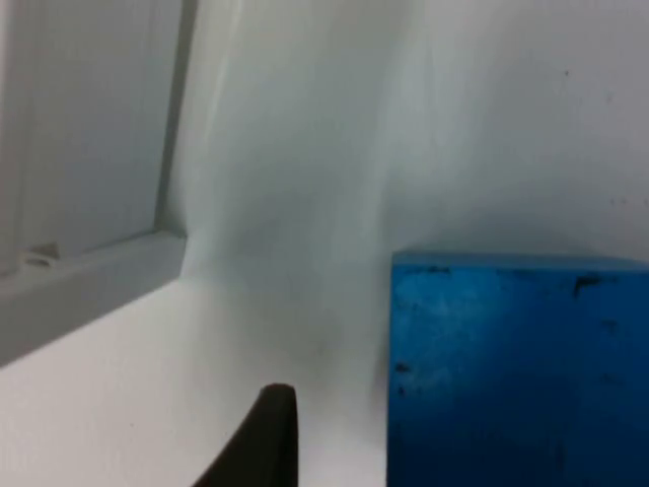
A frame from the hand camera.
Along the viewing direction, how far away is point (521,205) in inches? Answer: 5.7 inches
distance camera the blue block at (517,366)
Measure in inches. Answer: 3.9 inches
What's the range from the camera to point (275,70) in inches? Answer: 5.8 inches
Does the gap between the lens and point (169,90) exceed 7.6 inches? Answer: no
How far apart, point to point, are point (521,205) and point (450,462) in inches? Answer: 2.7 inches
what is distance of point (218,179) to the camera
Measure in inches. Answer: 5.9 inches
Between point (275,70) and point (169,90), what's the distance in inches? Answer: 1.0 inches
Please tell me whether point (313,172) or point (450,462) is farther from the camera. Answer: point (313,172)
